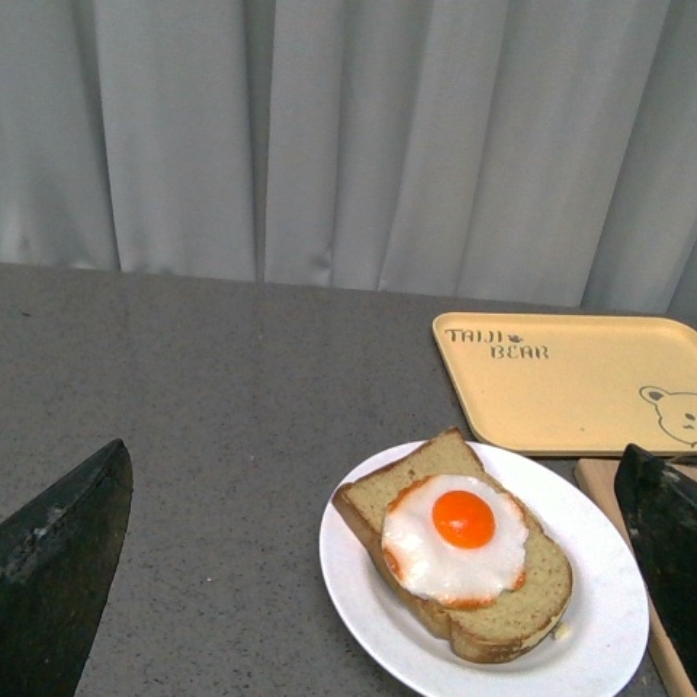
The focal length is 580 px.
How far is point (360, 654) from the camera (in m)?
0.340
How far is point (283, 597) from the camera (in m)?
0.369
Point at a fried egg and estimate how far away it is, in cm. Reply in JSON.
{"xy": [453, 533], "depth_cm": 34.0}
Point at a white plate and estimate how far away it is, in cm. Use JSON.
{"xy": [596, 659], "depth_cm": 31.9}
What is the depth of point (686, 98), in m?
0.602
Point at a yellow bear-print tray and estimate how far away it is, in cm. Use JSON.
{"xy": [546, 384], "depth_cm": 58.9}
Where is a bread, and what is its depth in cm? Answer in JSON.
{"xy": [498, 632], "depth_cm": 32.2}
